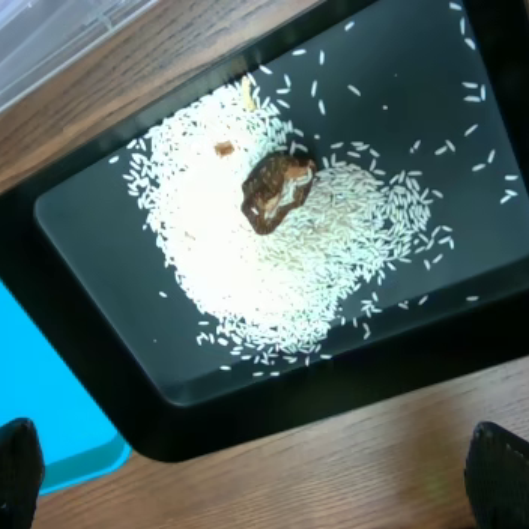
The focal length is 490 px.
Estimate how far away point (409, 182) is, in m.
0.245
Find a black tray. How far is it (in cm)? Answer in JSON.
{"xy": [187, 411], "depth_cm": 32.7}
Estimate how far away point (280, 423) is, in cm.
28.7
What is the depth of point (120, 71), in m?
0.244
